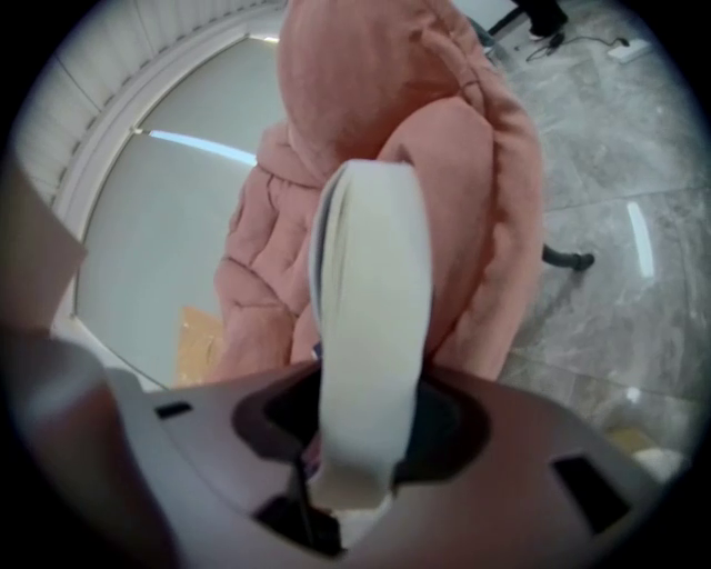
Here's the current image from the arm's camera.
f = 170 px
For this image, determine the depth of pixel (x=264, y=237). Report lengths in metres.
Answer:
0.511 metres
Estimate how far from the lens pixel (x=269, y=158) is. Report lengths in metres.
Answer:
0.412 metres
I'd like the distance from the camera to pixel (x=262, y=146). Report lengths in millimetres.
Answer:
421 millimetres
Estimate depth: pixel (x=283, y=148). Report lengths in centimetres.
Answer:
34.3 centimetres
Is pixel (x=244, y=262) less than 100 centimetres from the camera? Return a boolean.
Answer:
True
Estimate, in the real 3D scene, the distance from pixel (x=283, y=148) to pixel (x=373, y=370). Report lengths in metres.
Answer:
0.511 metres
